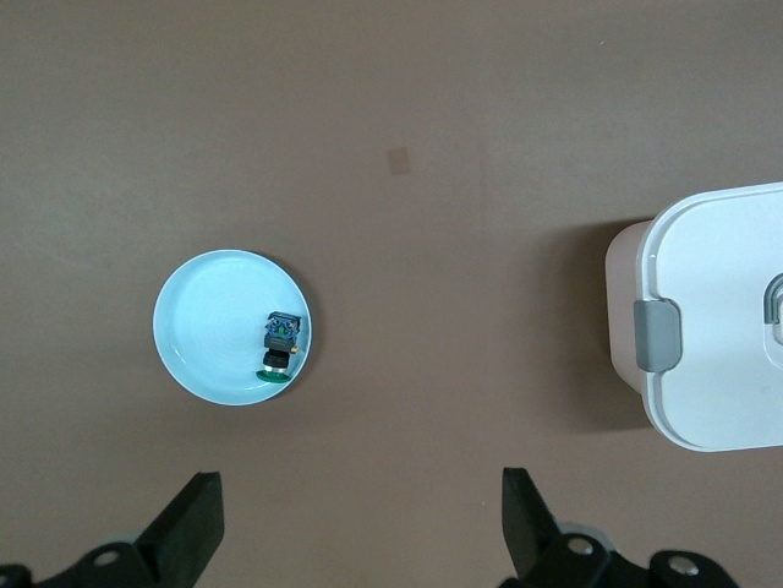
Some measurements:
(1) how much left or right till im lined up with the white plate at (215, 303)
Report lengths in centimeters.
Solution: Left by 20.3 cm
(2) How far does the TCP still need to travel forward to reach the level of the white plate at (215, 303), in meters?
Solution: 0.401 m
